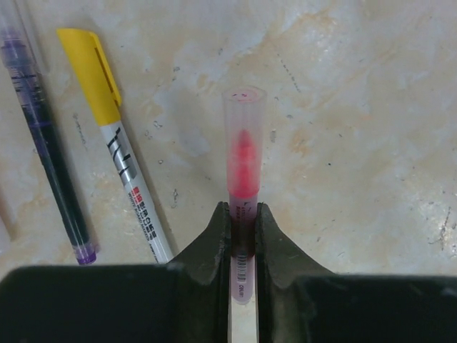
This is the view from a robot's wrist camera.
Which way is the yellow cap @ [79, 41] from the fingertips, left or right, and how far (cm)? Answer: Around 7.0 cm to the left.
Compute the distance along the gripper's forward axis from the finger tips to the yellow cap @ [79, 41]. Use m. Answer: Still 0.042 m.
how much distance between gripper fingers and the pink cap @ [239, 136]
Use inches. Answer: 1.9 in, roughly.
